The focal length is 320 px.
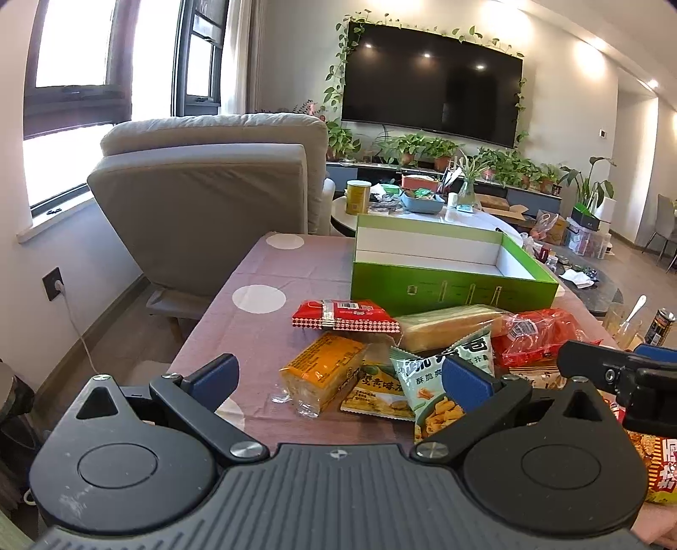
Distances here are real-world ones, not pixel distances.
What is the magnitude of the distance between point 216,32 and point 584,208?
3.36m

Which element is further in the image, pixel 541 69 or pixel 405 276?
pixel 541 69

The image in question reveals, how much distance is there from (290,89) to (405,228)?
91.72 inches

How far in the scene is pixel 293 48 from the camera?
6.750 ft

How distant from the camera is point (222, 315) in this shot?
1.179 ft

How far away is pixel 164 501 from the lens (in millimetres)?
40

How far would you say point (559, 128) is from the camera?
2.28 meters

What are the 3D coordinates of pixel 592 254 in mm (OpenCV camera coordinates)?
(2335, -274, 2234)

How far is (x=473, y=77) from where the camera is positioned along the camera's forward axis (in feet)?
6.96

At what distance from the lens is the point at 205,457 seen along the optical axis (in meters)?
0.05

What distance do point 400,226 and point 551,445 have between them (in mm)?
499

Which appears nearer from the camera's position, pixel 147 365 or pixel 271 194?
pixel 271 194

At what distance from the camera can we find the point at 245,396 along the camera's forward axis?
257 mm

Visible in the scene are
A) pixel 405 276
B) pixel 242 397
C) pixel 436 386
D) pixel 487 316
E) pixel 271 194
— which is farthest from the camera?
pixel 271 194

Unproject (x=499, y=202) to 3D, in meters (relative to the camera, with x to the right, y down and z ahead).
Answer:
(1.355, -0.692, 2.371)

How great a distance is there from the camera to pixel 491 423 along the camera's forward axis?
6.8 cm

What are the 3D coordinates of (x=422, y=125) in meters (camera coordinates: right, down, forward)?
(0.706, -1.331, 2.373)

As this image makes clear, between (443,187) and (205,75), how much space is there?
6.081 feet

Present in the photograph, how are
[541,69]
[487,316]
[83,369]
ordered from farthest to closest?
[541,69] → [83,369] → [487,316]

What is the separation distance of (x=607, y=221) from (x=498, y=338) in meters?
3.20

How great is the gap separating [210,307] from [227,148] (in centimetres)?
37.4

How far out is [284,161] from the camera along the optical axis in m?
0.57

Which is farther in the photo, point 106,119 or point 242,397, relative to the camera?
point 106,119
